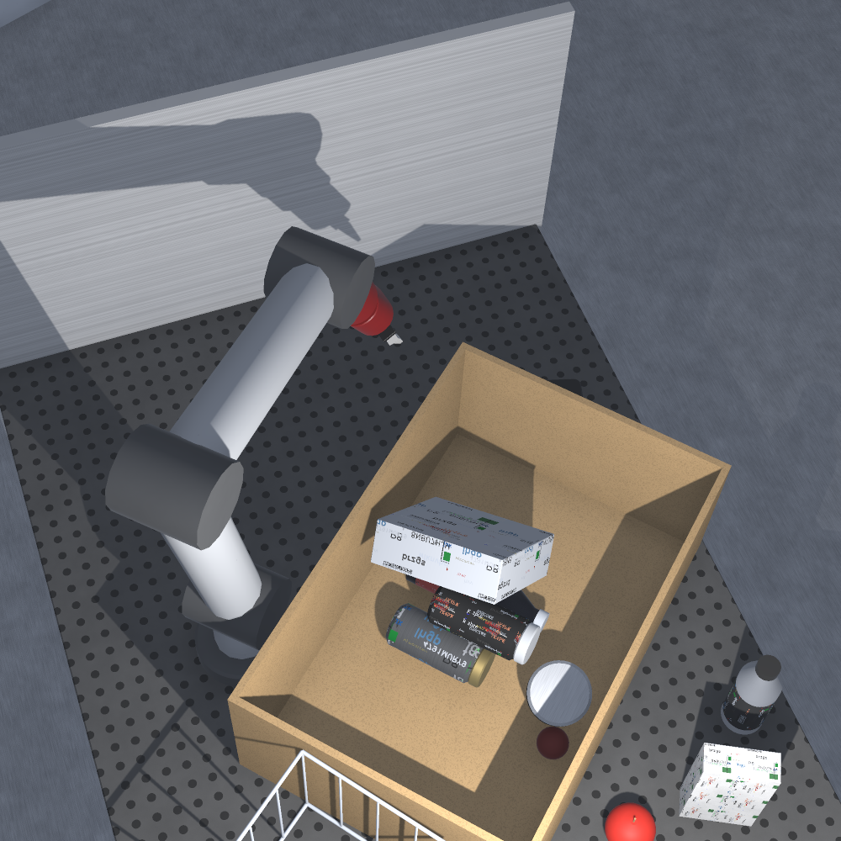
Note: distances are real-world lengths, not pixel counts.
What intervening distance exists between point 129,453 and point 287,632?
42.8cm

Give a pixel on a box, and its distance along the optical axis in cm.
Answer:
(730, 784), 184.8 cm

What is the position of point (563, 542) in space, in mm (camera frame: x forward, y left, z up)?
(2175, -204, -174)

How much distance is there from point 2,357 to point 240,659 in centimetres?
62.5

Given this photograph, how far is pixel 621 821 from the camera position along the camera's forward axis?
190.3 cm

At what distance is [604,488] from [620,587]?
0.145 metres

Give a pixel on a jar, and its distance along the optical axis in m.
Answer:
(484, 624), 1.979 m

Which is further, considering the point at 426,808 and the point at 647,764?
the point at 647,764

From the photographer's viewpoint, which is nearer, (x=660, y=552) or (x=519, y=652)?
(x=519, y=652)

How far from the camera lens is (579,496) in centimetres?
221.7

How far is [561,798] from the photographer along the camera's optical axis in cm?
174.9

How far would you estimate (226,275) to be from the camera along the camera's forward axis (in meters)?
2.318

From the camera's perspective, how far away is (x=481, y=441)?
2.252 metres

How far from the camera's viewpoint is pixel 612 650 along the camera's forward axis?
2087 mm

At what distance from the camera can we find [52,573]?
212.5 centimetres

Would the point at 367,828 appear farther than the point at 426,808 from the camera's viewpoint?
Yes

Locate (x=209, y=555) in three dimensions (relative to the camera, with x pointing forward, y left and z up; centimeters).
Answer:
(168.1, 23.3, -14.9)

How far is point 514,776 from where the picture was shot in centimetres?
198.6

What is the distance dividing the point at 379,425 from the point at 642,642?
594 mm
